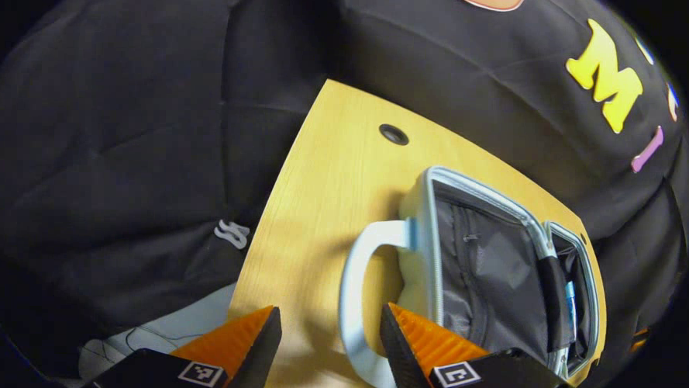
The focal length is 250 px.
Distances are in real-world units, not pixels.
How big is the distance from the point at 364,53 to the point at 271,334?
487 millimetres

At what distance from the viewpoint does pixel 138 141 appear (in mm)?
322

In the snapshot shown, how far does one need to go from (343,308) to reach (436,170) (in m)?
0.167

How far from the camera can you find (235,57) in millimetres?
365

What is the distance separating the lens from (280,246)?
0.180m

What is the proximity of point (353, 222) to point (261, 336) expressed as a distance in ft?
0.489

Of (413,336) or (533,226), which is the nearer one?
(413,336)

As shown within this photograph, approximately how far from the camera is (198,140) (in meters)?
0.437

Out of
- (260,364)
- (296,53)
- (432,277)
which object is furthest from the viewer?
(296,53)

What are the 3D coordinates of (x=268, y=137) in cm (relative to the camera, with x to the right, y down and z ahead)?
(-17.6, -15.1, 54.2)

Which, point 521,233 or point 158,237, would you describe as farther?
point 158,237

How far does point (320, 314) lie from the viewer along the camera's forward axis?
15.4 centimetres

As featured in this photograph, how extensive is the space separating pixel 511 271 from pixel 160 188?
2.094 feet

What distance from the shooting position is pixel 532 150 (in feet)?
1.662

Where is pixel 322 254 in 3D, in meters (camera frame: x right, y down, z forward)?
(-0.017, 0.055, 0.190)

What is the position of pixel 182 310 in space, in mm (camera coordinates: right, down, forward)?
(-462, 372, 512)

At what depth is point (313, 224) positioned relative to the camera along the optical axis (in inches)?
8.12

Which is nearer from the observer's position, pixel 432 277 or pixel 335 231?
pixel 432 277

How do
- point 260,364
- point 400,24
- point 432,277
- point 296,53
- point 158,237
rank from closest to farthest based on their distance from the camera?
1. point 260,364
2. point 432,277
3. point 400,24
4. point 296,53
5. point 158,237

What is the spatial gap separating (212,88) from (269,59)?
127mm

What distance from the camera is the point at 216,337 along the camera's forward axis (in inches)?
3.27

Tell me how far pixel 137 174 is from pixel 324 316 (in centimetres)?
47.5

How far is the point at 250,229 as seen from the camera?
70.2 centimetres
